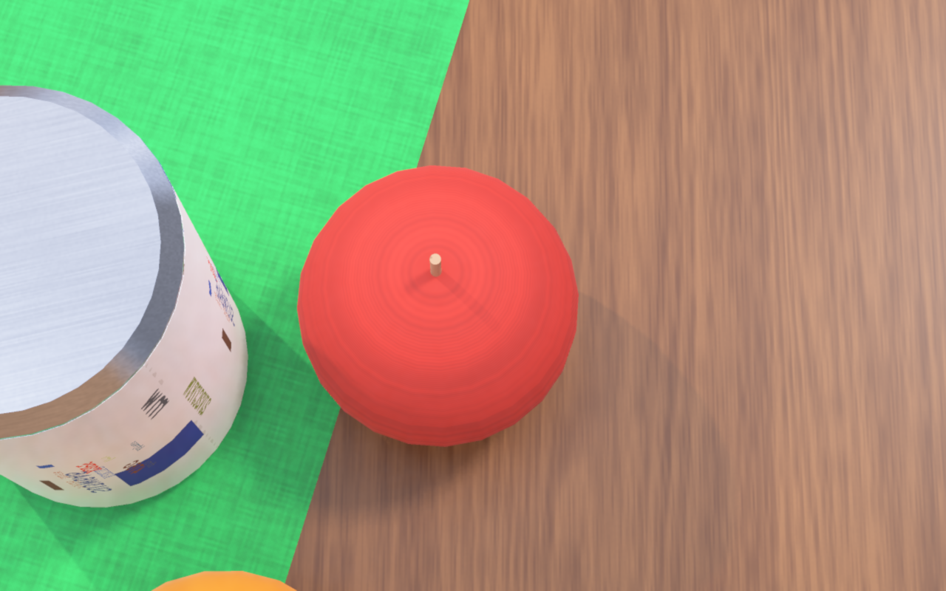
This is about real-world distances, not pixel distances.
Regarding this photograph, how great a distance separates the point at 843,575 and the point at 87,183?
21.5cm

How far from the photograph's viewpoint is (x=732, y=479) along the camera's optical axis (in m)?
0.431

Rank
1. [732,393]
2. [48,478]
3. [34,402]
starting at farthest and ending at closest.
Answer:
[732,393]
[48,478]
[34,402]

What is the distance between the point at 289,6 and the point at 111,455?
0.505ft

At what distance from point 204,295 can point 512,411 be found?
0.080m

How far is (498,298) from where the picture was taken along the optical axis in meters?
0.380

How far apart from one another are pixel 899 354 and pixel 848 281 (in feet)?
0.077

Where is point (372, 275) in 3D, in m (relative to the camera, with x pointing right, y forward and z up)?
(-0.023, 0.381, 0.005)

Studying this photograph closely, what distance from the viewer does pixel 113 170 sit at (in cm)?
33.6

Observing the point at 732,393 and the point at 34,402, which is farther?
the point at 732,393

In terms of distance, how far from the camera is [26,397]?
0.324 m

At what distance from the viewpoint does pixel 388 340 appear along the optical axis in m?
0.380

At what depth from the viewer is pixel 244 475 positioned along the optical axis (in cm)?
43.1

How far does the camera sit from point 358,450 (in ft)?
1.420

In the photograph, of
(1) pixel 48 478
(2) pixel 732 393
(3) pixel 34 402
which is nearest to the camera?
(3) pixel 34 402

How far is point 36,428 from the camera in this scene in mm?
326

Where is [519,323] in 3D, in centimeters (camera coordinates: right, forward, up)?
(1.1, 38.2, -0.7)

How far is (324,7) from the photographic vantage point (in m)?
0.464

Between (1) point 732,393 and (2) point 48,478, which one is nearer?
(2) point 48,478

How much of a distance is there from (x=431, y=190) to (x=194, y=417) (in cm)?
7.7

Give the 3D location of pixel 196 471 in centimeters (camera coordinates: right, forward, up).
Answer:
(-7.1, 43.1, -4.6)

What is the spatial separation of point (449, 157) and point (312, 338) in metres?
0.082
